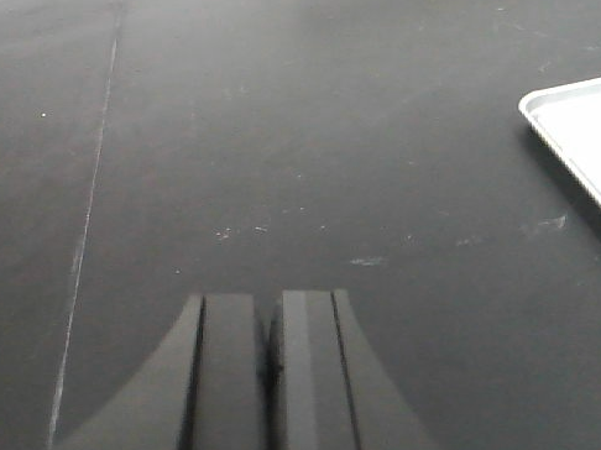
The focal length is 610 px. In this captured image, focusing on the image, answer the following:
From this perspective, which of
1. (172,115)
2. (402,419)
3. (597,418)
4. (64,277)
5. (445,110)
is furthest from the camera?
(172,115)

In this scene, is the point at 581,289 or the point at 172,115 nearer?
the point at 581,289

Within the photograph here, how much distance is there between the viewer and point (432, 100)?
0.399 m

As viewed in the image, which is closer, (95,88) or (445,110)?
(445,110)

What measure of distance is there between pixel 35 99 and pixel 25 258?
8.13 inches

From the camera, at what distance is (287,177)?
0.360 meters

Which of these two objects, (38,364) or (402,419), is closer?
(402,419)

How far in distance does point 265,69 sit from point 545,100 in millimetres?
205

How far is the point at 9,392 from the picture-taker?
274 millimetres

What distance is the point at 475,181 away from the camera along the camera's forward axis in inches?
13.14

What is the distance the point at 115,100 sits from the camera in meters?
0.468

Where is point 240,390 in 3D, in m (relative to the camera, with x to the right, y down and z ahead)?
(-0.009, 0.024, 0.090)

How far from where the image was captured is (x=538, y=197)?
0.317 meters

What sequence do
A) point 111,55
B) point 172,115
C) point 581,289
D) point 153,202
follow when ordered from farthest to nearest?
point 111,55 → point 172,115 → point 153,202 → point 581,289

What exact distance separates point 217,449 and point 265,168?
11.71 inches

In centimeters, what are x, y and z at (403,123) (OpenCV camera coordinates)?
(6.5, -6.5, 38.4)

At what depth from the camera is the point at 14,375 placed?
281 millimetres

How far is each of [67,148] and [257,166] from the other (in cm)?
15.0

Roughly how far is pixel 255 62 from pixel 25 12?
34.3 cm

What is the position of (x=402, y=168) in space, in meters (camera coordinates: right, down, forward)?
(0.059, -0.032, 0.350)

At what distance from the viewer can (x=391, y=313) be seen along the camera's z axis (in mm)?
277

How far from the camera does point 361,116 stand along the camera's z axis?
398 mm
